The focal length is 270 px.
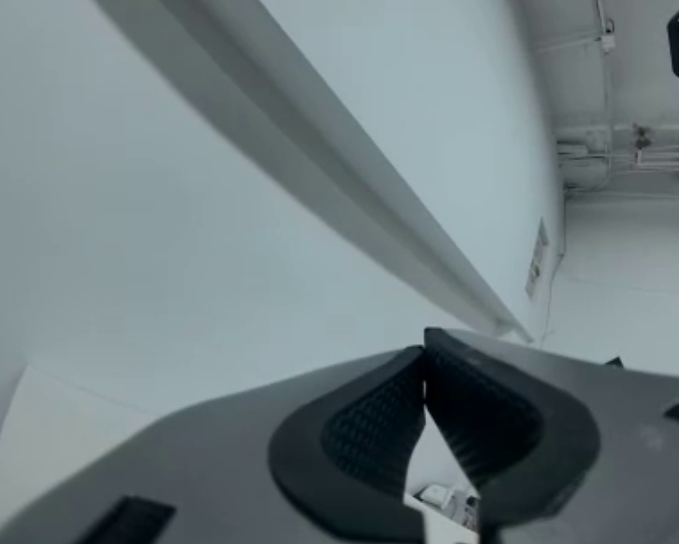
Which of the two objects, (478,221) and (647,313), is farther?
(647,313)

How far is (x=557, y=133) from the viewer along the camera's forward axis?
153.7cm

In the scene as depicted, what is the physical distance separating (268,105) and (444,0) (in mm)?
644

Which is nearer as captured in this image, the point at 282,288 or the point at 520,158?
the point at 282,288

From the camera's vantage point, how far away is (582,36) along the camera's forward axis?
29.57 inches

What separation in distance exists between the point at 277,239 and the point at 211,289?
17.3cm

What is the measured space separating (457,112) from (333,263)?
58.2 cm

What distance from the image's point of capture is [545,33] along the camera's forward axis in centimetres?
92.9

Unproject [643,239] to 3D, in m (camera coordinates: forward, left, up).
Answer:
(1.472, -2.669, 0.089)

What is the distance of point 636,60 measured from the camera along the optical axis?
0.723 m

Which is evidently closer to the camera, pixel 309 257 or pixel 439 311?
pixel 309 257

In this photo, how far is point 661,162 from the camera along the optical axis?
3.655 ft

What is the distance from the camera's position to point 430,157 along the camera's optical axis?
0.628 meters

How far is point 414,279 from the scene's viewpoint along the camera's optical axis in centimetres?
96.7

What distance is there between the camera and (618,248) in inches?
64.66

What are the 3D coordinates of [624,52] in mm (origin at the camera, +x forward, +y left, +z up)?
(749, -1870, 1394)

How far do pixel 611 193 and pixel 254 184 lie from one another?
3.104 m

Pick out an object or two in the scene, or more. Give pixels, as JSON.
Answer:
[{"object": "white wall", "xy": [162, 153]}]
